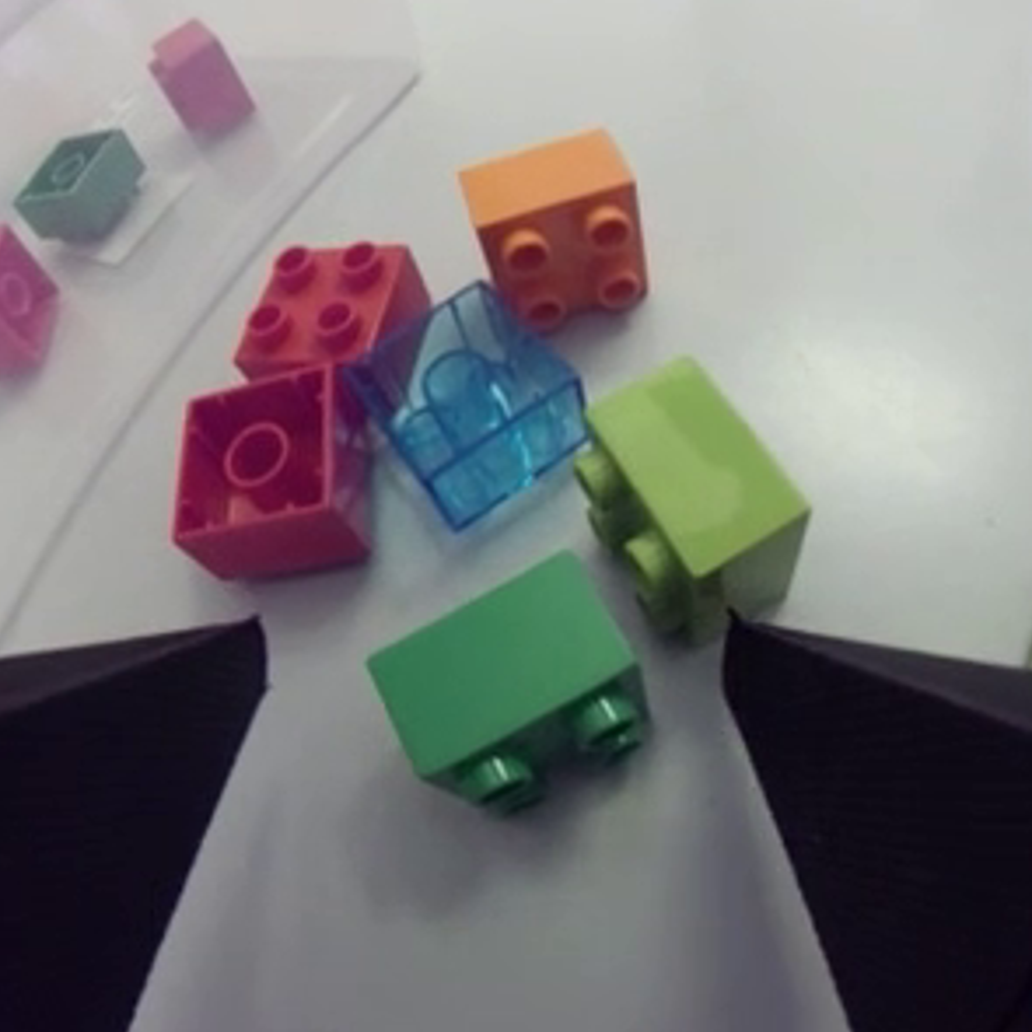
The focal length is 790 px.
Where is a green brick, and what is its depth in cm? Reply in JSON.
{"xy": [512, 697], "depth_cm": 9.5}
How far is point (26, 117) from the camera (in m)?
0.13
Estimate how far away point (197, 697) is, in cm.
8.6
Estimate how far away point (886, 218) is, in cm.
16.2
